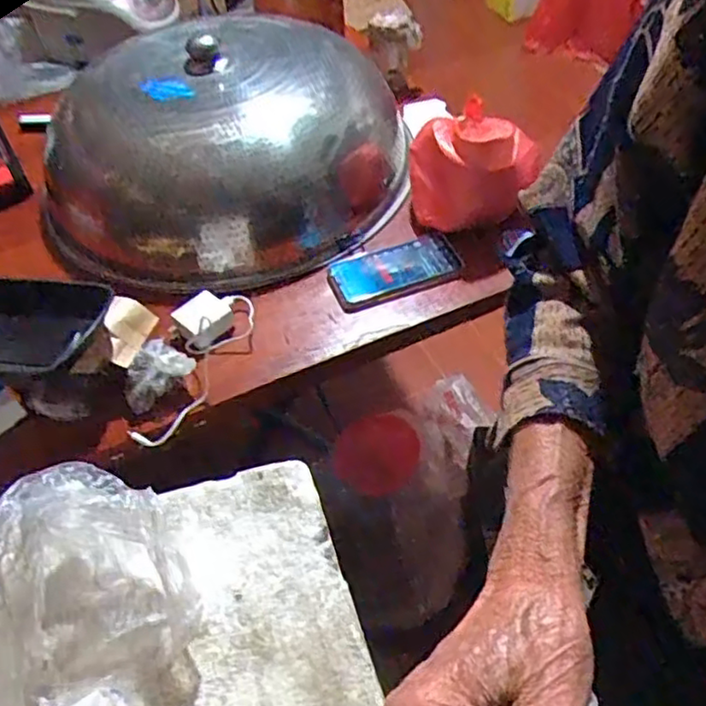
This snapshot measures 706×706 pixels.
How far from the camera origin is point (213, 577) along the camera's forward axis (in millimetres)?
435

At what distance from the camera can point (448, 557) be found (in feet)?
3.354

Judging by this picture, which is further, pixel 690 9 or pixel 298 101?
pixel 298 101

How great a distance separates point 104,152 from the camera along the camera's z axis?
95.9cm

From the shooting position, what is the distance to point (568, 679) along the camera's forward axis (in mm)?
245

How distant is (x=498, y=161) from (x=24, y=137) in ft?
2.808

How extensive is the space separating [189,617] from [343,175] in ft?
2.203

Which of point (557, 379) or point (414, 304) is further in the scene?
point (414, 304)

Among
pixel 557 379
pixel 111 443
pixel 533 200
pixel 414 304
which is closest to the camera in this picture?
pixel 557 379

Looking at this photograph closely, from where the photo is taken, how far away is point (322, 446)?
109.6cm

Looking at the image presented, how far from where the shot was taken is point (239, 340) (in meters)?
0.820

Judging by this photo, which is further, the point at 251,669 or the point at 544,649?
the point at 251,669

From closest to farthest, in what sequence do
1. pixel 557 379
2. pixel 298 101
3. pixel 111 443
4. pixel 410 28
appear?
1. pixel 557 379
2. pixel 111 443
3. pixel 298 101
4. pixel 410 28

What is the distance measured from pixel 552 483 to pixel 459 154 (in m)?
0.625

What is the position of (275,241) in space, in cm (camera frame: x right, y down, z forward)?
(-10.2, -14.7, 90.2)

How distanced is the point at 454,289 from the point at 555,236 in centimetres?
49.3

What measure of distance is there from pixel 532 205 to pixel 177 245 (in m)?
0.611

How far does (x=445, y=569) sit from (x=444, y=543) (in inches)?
1.77

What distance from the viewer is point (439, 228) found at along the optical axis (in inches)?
35.28

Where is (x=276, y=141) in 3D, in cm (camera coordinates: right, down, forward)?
(-9.8, -27.1, 87.5)

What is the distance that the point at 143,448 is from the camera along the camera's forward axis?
2.516 ft

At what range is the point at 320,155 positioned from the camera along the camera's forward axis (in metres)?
0.894

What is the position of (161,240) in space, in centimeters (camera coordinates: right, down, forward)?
(-25.2, -14.8, 90.0)
